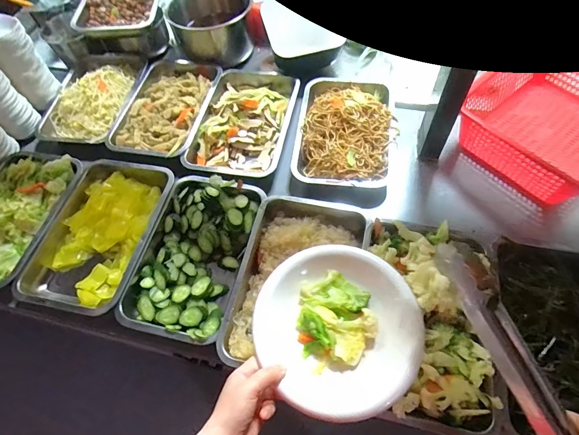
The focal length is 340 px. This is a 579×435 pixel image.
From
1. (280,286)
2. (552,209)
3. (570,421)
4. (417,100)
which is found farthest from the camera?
(417,100)

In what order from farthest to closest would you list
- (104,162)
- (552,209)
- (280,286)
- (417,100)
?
1. (417,100)
2. (104,162)
3. (552,209)
4. (280,286)

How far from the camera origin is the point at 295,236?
596mm

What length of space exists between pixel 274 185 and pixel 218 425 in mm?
439

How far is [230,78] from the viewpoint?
81.5cm

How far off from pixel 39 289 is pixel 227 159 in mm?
419

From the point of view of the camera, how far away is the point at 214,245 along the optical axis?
2.022ft

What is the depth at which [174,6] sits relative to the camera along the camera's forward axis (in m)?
0.815

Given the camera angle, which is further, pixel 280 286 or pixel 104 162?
pixel 104 162

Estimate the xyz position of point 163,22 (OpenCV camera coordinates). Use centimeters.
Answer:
(-32.9, -50.6, 88.3)

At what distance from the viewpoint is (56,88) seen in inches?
33.43

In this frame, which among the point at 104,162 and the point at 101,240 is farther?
the point at 104,162

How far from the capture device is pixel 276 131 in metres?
0.739

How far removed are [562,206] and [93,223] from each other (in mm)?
892

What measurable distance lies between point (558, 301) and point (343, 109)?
486 millimetres

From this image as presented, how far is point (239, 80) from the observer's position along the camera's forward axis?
0.819 meters

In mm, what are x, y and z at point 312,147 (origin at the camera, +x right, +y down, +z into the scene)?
(47, -141, 684)

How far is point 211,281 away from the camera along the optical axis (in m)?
0.592

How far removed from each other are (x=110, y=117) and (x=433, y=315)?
31.43 inches

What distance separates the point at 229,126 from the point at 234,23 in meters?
0.277

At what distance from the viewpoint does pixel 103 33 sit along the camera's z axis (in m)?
0.830

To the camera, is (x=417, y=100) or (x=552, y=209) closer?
(x=552, y=209)

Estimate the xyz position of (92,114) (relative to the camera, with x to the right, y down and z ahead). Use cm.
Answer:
(-45.1, -23.5, 78.1)
